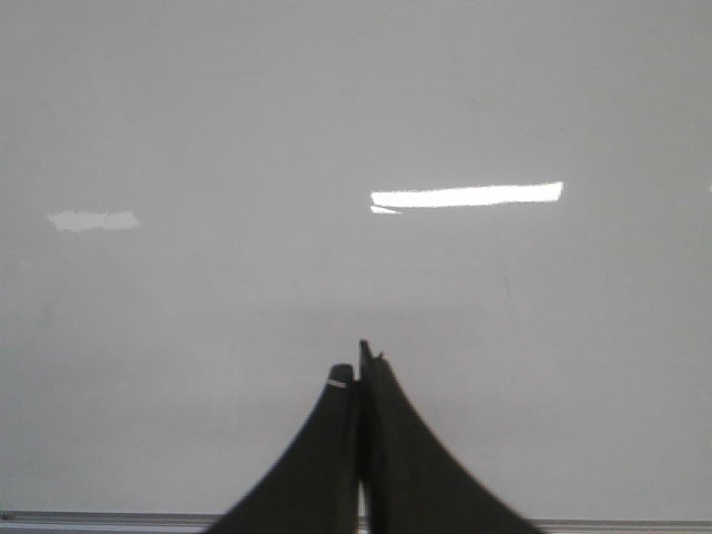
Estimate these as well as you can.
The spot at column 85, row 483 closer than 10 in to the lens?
no
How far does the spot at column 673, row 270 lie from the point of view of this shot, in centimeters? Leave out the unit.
34.0
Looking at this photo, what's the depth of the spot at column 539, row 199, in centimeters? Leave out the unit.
34.8
